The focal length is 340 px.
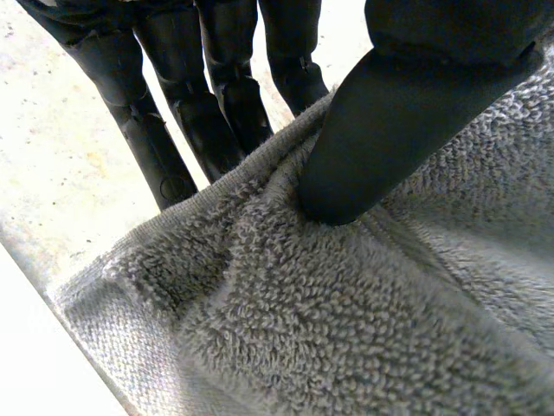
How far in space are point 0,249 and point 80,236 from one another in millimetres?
136

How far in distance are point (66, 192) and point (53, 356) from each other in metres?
0.31

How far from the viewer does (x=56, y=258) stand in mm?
637

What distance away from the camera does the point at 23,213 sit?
630mm

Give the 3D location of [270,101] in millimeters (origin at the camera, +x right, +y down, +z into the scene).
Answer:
(-16, -232, 722)

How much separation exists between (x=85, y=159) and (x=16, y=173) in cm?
12.5

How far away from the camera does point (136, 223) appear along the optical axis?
0.66 m

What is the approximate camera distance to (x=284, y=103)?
723mm

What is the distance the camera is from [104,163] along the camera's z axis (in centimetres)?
65.2

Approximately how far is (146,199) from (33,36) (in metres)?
0.37

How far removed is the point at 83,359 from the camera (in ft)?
2.09

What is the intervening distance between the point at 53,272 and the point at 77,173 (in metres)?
0.19

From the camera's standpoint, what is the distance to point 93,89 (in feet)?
2.15

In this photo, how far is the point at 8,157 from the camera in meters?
0.63

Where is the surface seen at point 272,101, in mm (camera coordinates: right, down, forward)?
(-12, -231, 719)

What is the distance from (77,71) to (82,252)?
0.35 meters

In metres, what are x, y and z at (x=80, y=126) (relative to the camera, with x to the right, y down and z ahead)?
(-0.378, -0.163, 0.647)

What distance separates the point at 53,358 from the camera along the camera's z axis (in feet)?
2.05
